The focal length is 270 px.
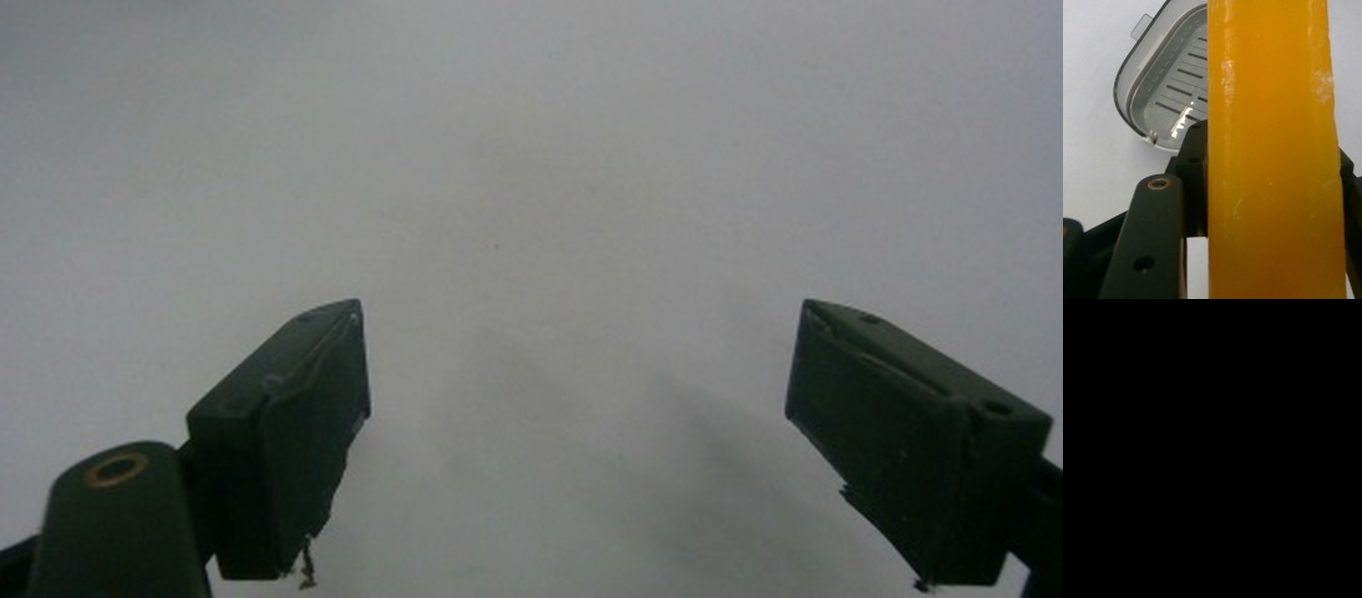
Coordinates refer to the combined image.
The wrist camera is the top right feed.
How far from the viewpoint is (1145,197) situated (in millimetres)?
73

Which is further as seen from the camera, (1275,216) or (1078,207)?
(1078,207)

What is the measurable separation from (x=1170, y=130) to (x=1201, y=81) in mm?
44

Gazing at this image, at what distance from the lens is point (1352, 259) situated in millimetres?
72

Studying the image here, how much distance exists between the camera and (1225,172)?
0.232 ft

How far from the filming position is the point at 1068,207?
22.9 cm

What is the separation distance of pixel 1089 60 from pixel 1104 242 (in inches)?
9.27

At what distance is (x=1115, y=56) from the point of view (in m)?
0.262

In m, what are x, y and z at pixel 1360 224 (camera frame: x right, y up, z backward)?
(0.039, -0.020, -0.068)

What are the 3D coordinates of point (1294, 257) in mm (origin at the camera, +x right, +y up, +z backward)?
(21, -27, -67)

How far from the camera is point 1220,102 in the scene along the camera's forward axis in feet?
0.241

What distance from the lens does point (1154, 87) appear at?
0.206 meters

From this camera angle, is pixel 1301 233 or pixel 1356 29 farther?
pixel 1356 29

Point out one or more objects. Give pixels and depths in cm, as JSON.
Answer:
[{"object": "grey soap dish", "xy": [1166, 87], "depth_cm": 20.7}, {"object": "orange soap bar", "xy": [1273, 150], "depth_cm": 7.0}]

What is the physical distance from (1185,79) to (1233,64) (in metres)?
0.139

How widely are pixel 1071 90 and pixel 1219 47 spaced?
224 mm

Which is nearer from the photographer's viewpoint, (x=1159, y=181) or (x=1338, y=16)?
(x=1159, y=181)

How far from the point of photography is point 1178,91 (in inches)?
8.06
